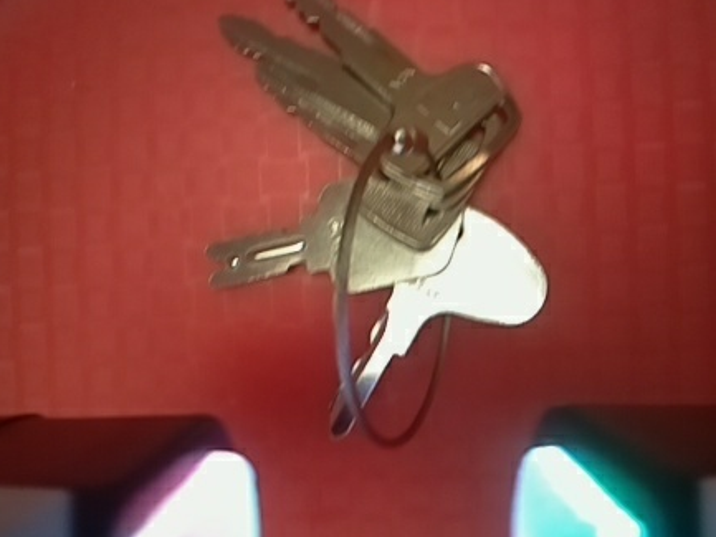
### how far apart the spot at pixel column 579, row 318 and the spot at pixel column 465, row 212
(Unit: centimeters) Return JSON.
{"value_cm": 3.1}

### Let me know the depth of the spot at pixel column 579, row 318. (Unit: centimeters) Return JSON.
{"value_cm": 10.8}

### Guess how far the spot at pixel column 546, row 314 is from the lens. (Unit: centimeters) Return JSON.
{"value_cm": 10.8}

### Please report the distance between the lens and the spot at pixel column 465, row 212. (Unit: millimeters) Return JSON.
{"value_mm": 106}

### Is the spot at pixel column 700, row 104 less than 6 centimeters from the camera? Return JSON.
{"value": false}

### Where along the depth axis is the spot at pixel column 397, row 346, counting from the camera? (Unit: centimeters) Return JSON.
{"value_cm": 10.9}

